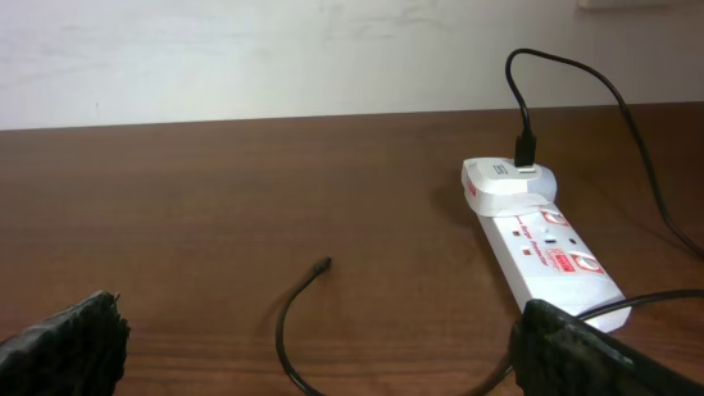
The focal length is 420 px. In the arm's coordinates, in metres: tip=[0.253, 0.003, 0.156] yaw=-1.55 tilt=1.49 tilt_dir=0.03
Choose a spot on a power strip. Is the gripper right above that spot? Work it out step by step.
Power strip: at (545, 242)
Spot straight below the gripper: below the picture
Error right in the picture ~ 0.163 m
Error up in the picture ~ 0.187 m
Picture right, in the arm's axes = (cos(yaw), sin(yaw)) = (cos(-1.55), sin(-1.55)) = (0.021, -1.000)
Picture up, in the arm's axes = (-sin(yaw), cos(yaw)) = (1.000, 0.021)
Move = error right * picture right + error up * picture up = 0.163 * (0.021, -1.000) + 0.187 * (1.000, 0.021) = (0.190, -0.159) m
Goal = tip + move = (0.253, 0.003) + (0.190, -0.159) = (0.443, -0.156) m
Distance to move = sqrt(0.190**2 + (-0.159)**2) = 0.248 m
Lined up (within 0.02 m)? 0.248 >= 0.02, so no
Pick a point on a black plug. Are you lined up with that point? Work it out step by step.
Black plug: at (525, 149)
Spot straight below the gripper: below the picture
Error right in the picture ~ 0.163 m
Error up in the picture ~ 0.248 m
Picture right, in the arm's axes = (cos(yaw), sin(yaw)) = (cos(-1.55), sin(-1.55)) = (0.021, -1.000)
Picture up, in the arm's axes = (-sin(yaw), cos(yaw)) = (1.000, 0.021)
Move = error right * picture right + error up * picture up = 0.163 * (0.021, -1.000) + 0.248 * (1.000, 0.021) = (0.251, -0.158) m
Goal = tip + move = (0.253, 0.003) + (0.251, -0.158) = (0.504, -0.155) m
Distance to move = sqrt(0.251**2 + (-0.158)**2) = 0.297 m
Lined up (within 0.02 m)? 0.297 >= 0.02, so no
